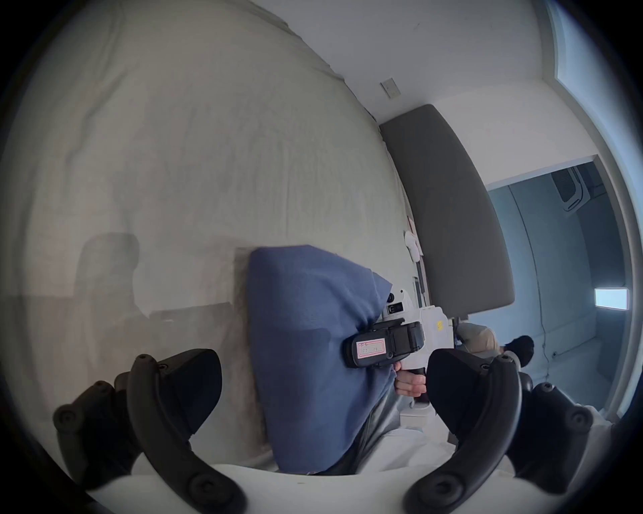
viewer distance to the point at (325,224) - 256 mm.
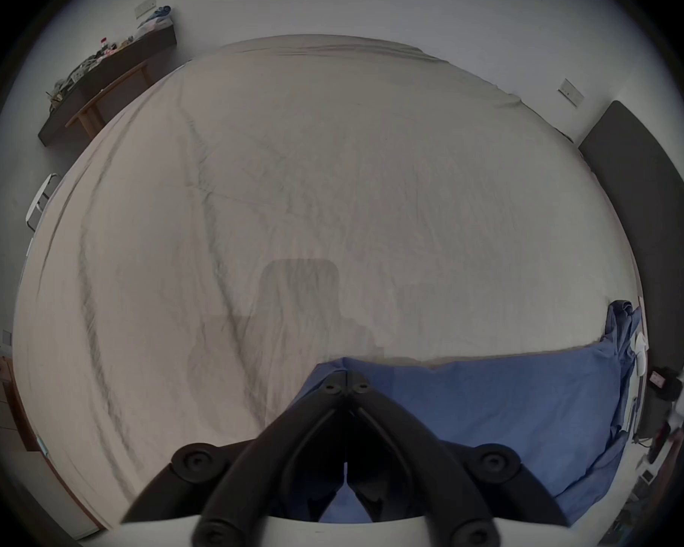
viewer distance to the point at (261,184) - 172 mm.
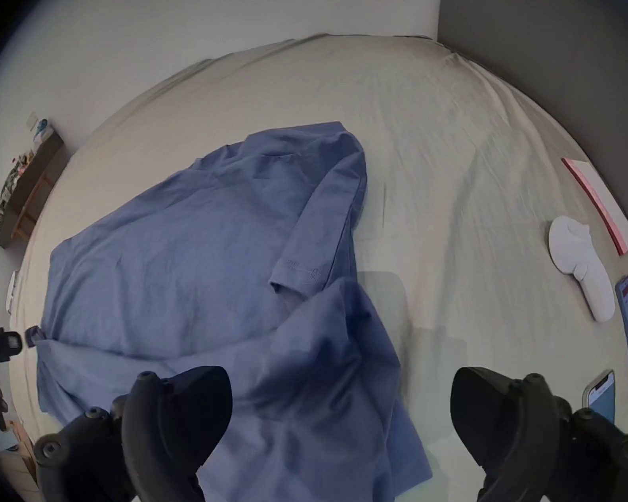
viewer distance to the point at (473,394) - 61 mm.
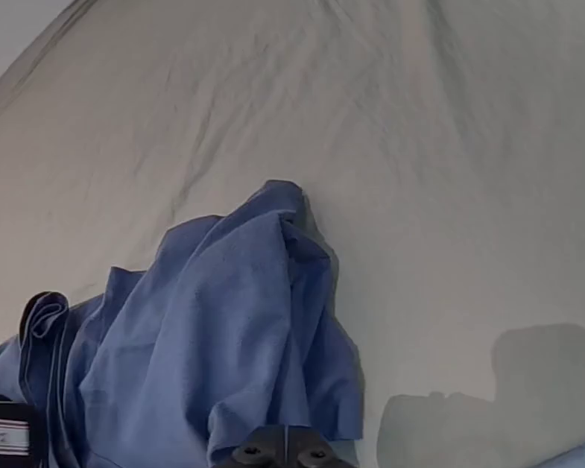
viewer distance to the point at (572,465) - 141 mm.
